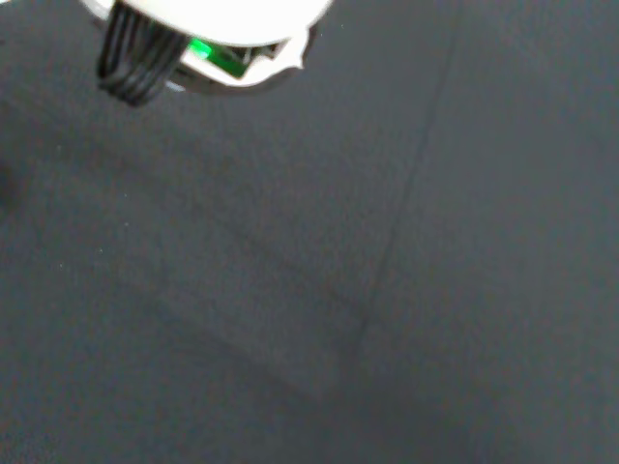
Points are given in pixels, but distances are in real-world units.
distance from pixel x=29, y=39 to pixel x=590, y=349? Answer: 17.6 in.
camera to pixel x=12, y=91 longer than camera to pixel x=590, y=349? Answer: Nope.
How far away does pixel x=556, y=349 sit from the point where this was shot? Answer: 17.8 in.
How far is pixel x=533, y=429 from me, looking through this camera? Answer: 16.1 in.
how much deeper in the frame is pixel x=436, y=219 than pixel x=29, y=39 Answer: 4.8 in.
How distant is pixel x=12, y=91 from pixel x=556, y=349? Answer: 15.8 in.
